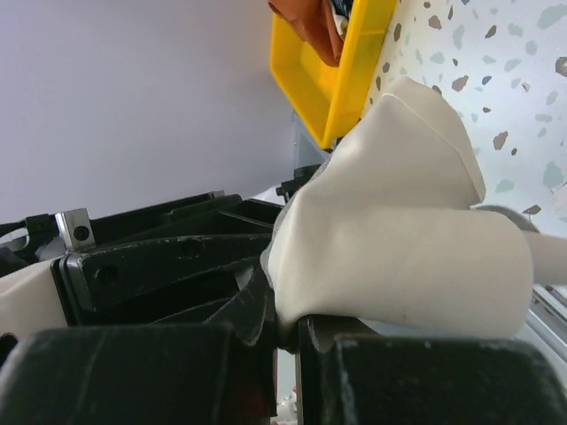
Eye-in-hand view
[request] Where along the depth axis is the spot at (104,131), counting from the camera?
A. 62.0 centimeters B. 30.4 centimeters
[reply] A
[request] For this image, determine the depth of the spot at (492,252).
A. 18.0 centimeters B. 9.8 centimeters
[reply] B
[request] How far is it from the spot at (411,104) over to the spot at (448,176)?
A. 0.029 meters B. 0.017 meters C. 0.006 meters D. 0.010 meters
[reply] A
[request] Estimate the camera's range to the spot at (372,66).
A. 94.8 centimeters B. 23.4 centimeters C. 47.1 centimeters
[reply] C
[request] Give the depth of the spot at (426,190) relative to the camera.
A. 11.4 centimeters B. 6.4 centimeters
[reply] A
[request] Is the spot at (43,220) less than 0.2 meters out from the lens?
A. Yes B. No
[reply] B
